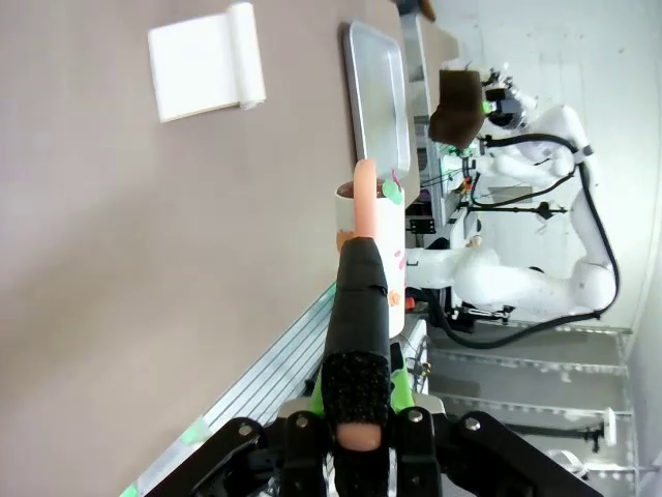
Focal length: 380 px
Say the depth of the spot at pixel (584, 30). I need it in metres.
2.659 m
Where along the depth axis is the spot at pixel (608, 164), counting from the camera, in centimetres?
304.4 cm
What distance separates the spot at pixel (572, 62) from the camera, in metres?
2.879 m
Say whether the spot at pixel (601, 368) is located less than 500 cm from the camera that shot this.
yes
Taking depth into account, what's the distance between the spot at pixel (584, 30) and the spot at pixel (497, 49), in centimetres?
101.6 cm
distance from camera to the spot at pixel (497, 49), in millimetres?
3238 mm
